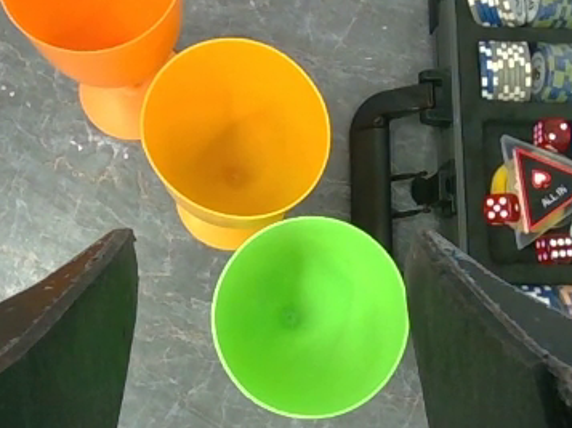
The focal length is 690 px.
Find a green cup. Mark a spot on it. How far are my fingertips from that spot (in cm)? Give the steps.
Where the fingertips would meet: pixel (271, 242), depth ≈ 15.0 cm
Green cup: pixel (308, 305), depth ≈ 37.1 cm
Ahead = object depth - fingertip depth = 37.1 - 15.0 = 22.1 cm
Right of the fingertips ≈ 1.8 cm
Down from the fingertips ≈ 5.9 cm
Total distance = sqrt(ahead^2 + right^2 + down^2) = sqrt(22.1^2 + 1.8^2 + 5.9^2) = 22.9 cm
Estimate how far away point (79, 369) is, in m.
0.10
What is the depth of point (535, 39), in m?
0.45
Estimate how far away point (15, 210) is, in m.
0.45
